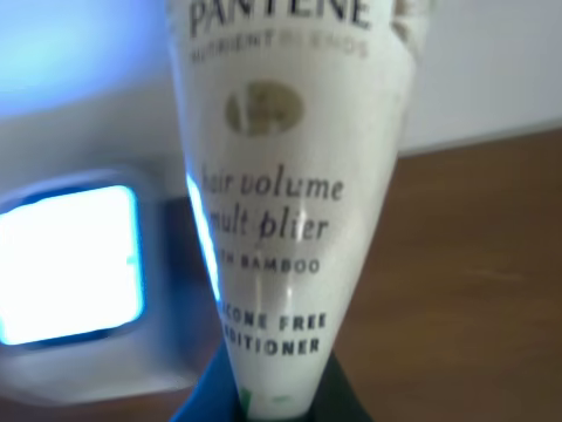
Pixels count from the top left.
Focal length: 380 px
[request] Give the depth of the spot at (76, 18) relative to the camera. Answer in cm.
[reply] 17.0 cm.
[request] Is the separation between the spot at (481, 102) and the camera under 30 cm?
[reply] Yes.
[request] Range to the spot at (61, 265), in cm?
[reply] 20.1 cm.
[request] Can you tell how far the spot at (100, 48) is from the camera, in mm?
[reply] 184 mm.
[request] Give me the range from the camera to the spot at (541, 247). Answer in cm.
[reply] 24.4 cm.
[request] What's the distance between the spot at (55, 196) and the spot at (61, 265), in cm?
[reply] 3.8 cm.
